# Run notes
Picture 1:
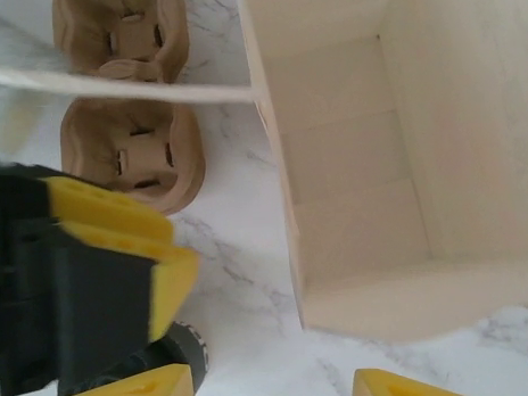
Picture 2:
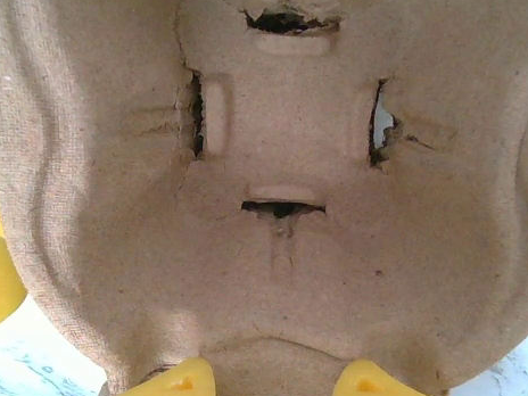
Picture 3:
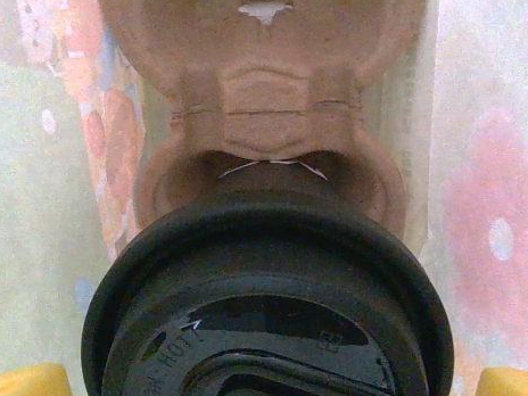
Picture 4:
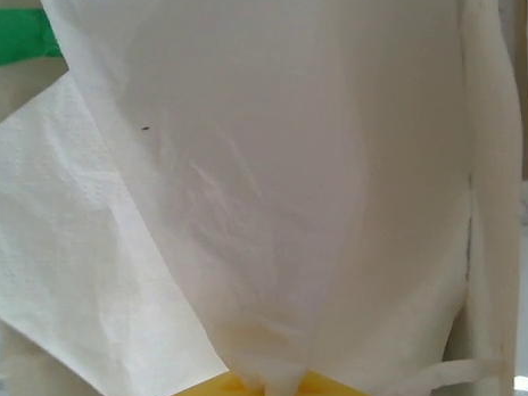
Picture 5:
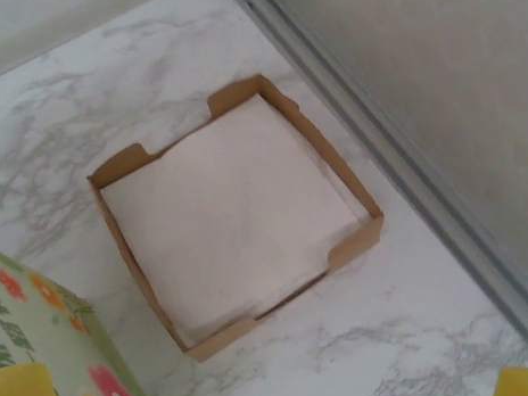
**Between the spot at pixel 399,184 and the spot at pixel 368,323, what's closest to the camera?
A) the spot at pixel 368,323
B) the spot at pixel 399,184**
A)

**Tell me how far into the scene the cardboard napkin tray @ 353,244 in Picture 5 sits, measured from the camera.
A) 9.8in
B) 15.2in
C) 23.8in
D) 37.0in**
B)

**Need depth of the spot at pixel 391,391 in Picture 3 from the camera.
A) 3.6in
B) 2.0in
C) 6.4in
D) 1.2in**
A)

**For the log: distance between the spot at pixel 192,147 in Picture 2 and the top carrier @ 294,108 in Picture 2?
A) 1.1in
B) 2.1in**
A)

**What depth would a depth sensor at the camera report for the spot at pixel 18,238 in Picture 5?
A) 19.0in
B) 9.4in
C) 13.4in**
A)

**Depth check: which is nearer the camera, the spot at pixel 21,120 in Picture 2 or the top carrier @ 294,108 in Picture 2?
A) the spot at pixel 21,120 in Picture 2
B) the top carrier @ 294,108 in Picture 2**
A)

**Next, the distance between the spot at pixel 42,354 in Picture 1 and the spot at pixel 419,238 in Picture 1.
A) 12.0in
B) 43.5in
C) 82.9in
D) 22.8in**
A)

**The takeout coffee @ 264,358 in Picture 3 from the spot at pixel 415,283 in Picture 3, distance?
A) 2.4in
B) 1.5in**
B)

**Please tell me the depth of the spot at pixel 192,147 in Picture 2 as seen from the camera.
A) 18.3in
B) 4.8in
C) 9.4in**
B)

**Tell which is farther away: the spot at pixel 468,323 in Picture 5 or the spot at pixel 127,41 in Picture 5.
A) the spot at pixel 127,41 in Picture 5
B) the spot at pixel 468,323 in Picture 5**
A)

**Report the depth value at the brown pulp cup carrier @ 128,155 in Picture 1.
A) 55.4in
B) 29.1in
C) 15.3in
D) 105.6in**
C)

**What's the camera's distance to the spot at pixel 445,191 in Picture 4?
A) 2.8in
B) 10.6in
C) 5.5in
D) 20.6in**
C)

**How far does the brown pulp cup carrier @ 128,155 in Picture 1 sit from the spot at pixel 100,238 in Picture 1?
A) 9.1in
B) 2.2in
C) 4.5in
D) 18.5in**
A)

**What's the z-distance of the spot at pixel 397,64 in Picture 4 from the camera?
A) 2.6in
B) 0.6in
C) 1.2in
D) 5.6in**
D)

